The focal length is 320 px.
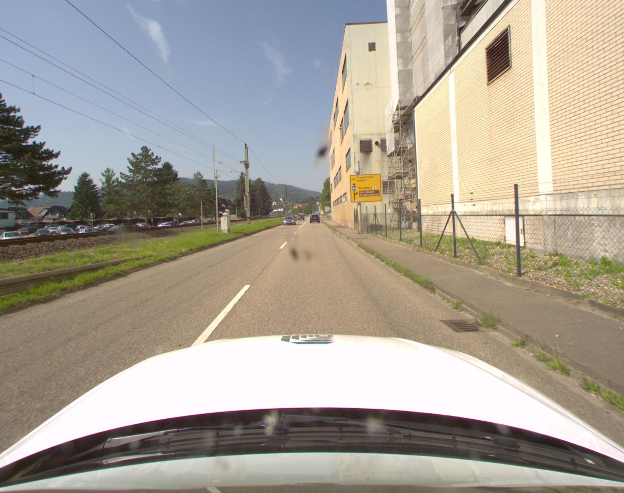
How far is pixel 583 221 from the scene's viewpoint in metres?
7.14

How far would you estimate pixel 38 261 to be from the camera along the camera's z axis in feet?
30.9

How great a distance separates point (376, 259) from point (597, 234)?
5.83 m

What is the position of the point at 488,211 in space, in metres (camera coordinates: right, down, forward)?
(5.91, -1.18, 10.86)

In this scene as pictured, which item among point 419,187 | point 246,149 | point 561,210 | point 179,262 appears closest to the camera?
point 561,210

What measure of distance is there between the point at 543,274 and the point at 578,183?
2.44 metres

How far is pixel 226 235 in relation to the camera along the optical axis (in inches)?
876

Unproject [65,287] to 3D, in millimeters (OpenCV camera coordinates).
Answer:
(-5348, 857, 6876)

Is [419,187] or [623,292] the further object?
[419,187]

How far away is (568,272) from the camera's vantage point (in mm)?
6504

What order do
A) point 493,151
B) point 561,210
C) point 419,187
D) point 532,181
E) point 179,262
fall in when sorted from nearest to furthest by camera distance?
point 561,210, point 532,181, point 493,151, point 179,262, point 419,187

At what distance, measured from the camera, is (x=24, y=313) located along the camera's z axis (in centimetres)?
556

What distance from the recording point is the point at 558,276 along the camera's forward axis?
6.21m

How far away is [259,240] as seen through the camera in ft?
67.0

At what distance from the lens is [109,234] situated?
636 inches

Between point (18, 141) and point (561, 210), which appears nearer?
point (561, 210)

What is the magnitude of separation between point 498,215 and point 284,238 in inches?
565

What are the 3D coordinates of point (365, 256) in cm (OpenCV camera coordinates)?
(196, 34, 1205)

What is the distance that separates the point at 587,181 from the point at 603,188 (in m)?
0.42

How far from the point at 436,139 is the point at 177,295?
524 inches

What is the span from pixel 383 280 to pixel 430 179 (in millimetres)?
10059

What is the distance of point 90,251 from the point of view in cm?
1165

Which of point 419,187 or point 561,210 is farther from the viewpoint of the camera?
point 419,187
